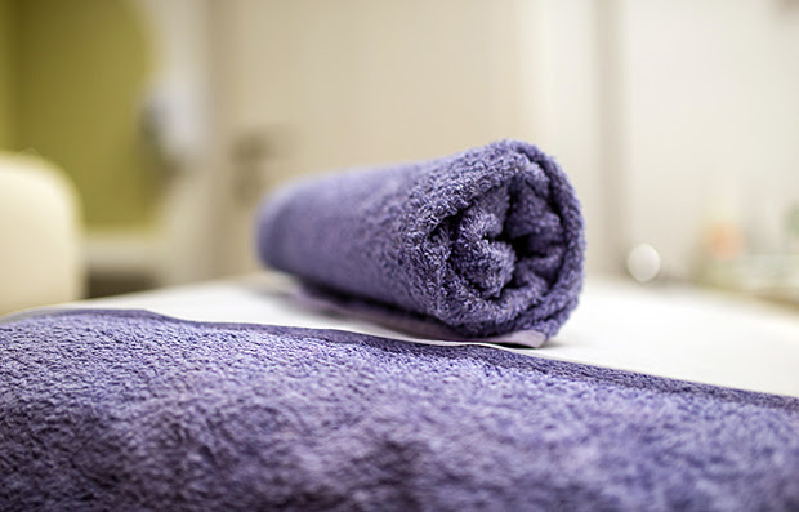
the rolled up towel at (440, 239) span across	116 millimetres.
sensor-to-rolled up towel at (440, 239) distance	398 millimetres.
